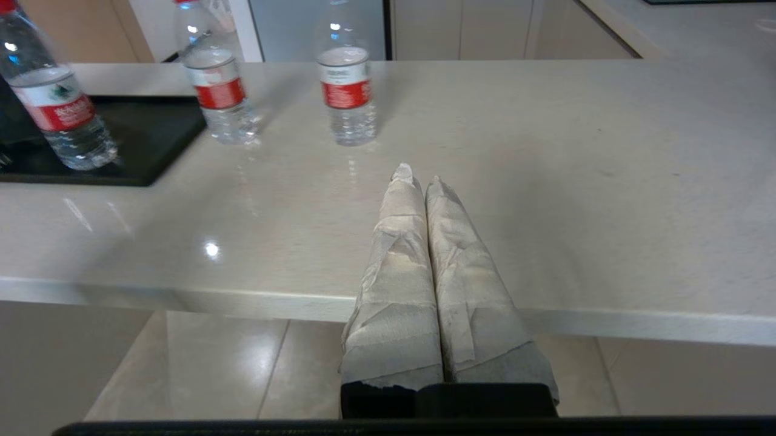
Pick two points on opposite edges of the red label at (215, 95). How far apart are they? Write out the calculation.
Real span: about 6.0 cm
Opposite edges: (198, 99), (243, 90)
Apparent span = sqrt((243 - 198)^2 + (99 - 90)^2) = 46 px
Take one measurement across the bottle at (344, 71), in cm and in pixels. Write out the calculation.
Real span: about 6.0 cm
Opposite edges: (320, 75), (368, 69)
Apparent span = sqrt((368 - 320)^2 + (75 - 69)^2) = 48 px
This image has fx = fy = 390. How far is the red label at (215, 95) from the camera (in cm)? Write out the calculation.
Depth = focal length * real span / apparent span = 390 * 6.0 / 46 = 50.9 cm
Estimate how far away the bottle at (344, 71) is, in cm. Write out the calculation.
Depth = focal length * real span / apparent span = 390 * 6.0 / 48 = 48.8 cm
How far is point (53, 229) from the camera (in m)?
0.442
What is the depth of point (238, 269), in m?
0.386
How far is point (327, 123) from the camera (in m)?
0.607
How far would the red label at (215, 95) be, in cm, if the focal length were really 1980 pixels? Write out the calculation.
Depth = focal length * real span / apparent span = 1980 * 6.0 / 46 = 258.3 cm
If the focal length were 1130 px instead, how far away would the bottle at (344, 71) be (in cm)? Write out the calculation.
Depth = focal length * real span / apparent span = 1130 * 6.0 / 48 = 141.2 cm
